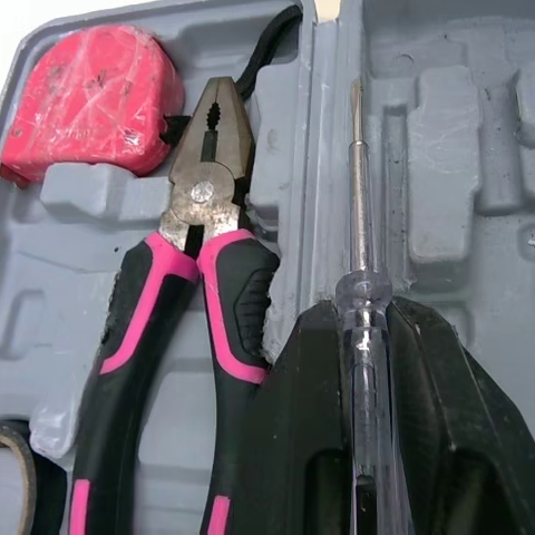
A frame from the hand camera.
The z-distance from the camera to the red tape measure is 0.153 m.
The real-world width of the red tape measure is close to 0.060 m.
